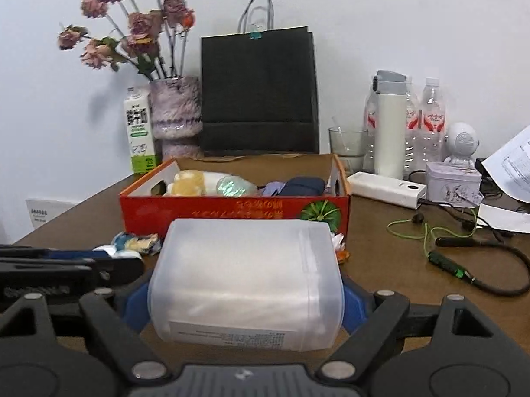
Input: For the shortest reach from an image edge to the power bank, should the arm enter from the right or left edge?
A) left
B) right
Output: B
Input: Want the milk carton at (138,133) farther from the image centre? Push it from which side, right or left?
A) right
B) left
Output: A
